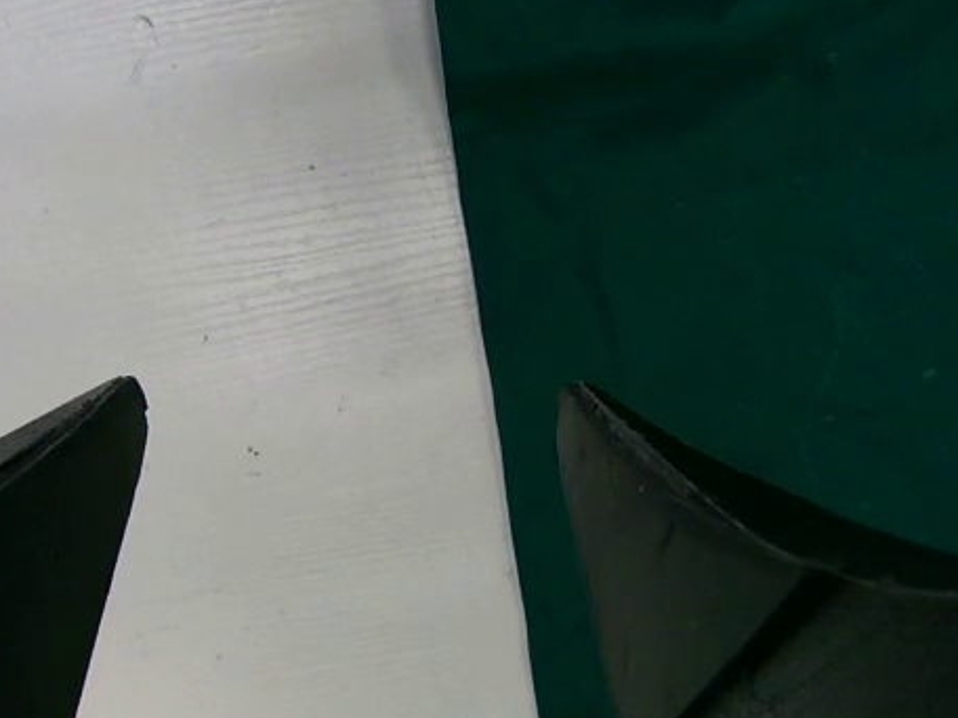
Is the fingertip distance to the green cloth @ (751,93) shorter than 5 inches? Return a boolean. Answer: False
